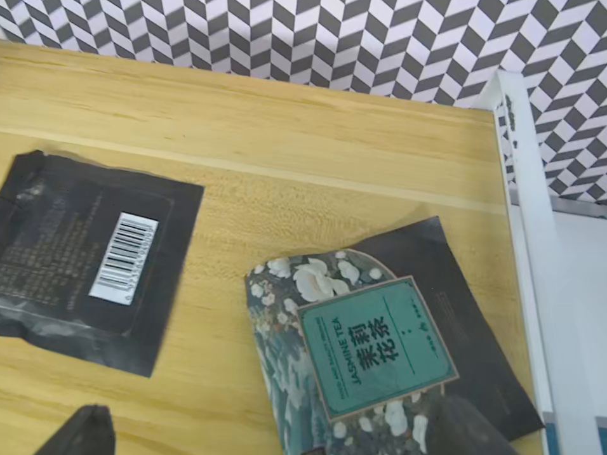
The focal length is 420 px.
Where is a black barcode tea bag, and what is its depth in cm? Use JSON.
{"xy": [63, 262], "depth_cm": 17.2}
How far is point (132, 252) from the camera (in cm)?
17.5
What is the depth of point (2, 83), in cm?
23.4
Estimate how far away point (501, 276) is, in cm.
17.6
